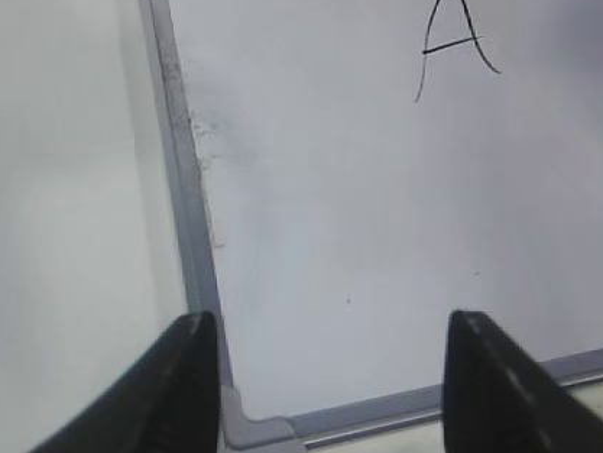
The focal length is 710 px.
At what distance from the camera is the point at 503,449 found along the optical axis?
0.296ft

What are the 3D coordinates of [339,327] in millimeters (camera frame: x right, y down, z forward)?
(20, 52, 372)

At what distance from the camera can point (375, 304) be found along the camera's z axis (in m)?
0.377

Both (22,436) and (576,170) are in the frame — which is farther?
(576,170)

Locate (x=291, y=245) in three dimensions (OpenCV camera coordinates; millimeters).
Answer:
(-5, 10, 383)

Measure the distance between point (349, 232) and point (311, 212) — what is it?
2.3 centimetres

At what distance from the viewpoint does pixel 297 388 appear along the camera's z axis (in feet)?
1.183

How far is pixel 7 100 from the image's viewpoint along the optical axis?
396mm

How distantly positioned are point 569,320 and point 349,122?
16.2 centimetres

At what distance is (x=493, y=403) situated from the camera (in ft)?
0.307

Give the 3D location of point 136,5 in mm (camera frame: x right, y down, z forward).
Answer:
(-99, -132, 422)

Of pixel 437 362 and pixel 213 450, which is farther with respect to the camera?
pixel 437 362

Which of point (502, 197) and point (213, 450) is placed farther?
point (502, 197)

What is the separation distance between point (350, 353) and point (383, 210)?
0.080m

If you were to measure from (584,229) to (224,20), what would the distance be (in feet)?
0.794

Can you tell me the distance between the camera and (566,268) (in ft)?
1.287

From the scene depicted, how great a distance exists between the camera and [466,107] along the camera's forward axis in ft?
1.372

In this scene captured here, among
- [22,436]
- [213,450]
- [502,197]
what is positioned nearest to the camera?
[213,450]

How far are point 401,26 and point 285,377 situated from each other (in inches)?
8.71

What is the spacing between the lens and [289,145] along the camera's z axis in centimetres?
40.1

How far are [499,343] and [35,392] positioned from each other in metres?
0.300

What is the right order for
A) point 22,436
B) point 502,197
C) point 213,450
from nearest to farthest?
1. point 213,450
2. point 22,436
3. point 502,197

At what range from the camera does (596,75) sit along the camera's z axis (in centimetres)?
43.3
